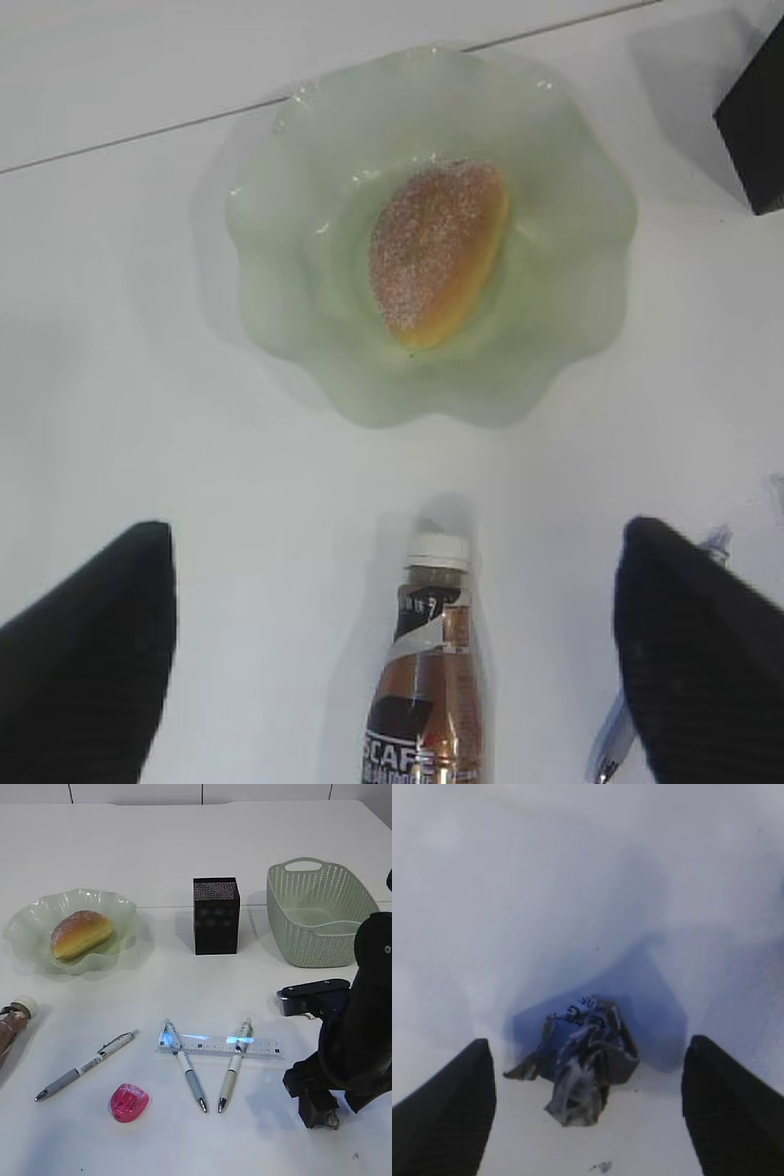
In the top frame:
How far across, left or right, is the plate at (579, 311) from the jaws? 10.4 cm right
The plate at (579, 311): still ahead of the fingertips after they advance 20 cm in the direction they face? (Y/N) Y
